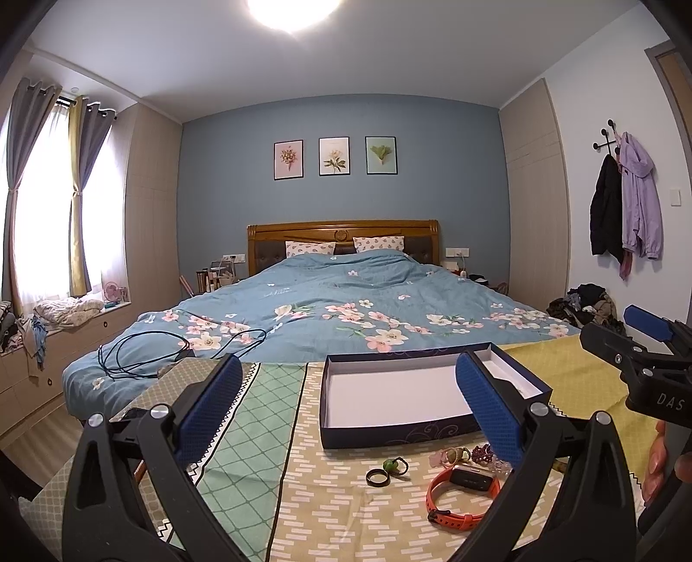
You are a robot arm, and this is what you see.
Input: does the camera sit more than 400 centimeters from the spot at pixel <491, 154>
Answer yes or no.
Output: No.
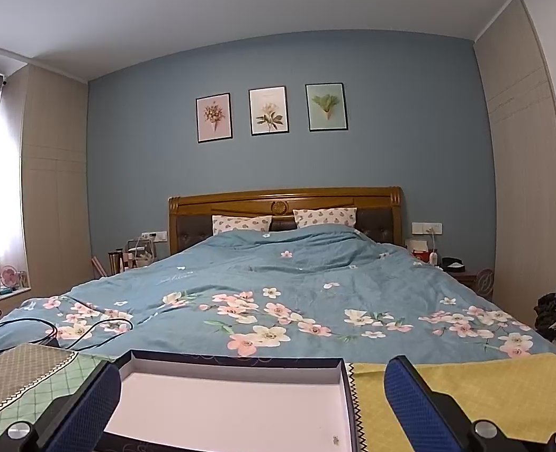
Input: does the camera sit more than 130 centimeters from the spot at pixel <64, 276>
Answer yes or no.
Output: Yes.
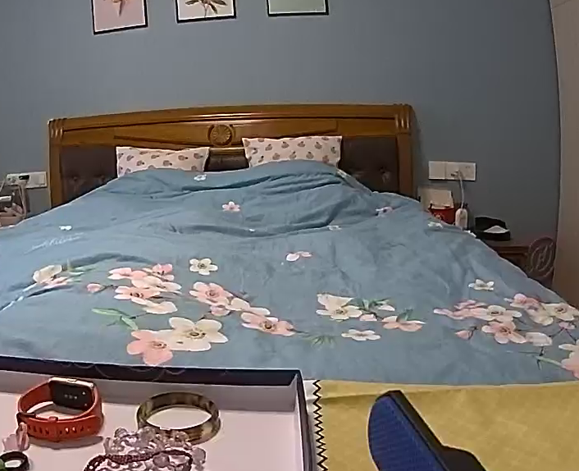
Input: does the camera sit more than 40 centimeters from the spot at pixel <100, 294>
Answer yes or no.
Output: Yes.
